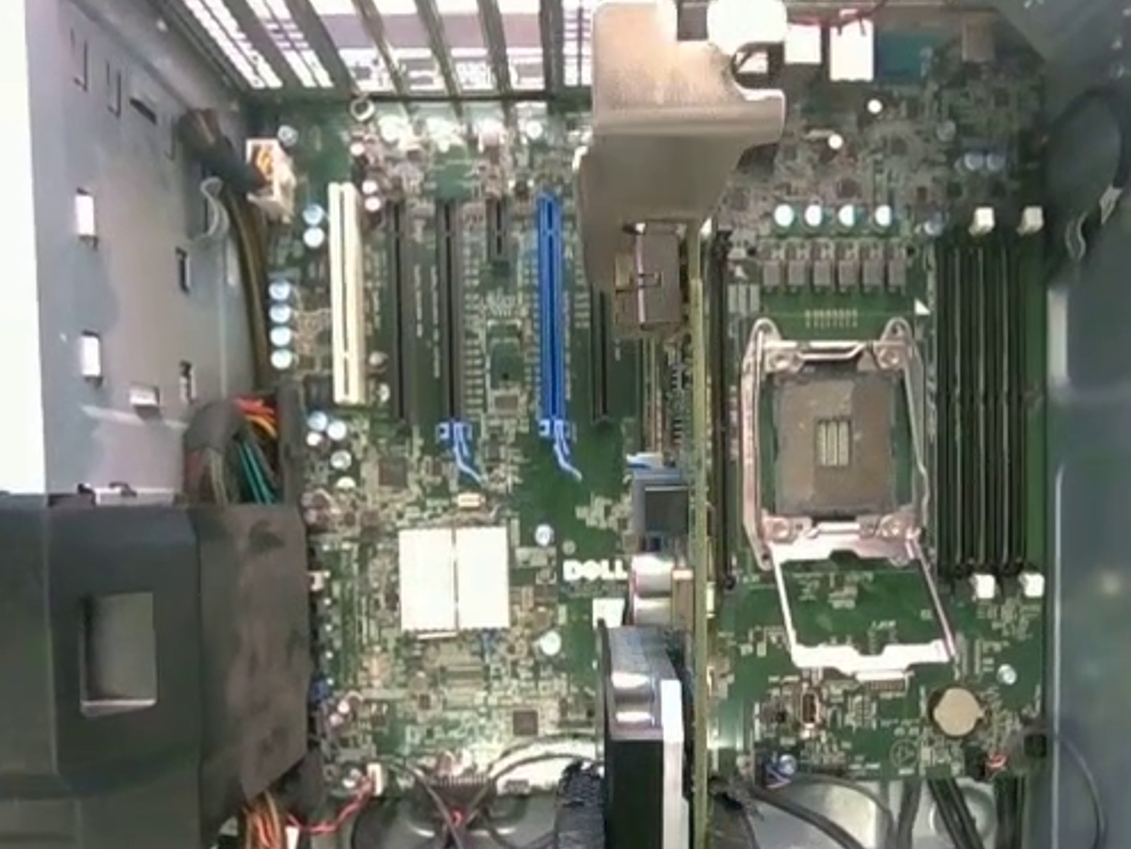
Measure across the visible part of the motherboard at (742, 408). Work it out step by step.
Physical size ≈ 30.2 cm
Opposite edges: (308, 419), (1040, 402)
Size in the image = √((1040 − 308)² + (419 − 402)²) = 732 px
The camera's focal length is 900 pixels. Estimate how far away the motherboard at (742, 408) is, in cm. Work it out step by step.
Distance from the camera = focal length × physical size ÷ size in the image = 900 × 30.2 ÷ 732 = 37.1 cm
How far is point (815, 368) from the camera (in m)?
0.37
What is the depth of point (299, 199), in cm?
36.3
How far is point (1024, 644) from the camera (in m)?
0.38
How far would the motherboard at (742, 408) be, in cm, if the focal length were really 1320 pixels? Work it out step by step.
Distance from the camera = focal length × physical size ÷ size in the image = 1320 × 30.2 ÷ 732 = 54.5 cm
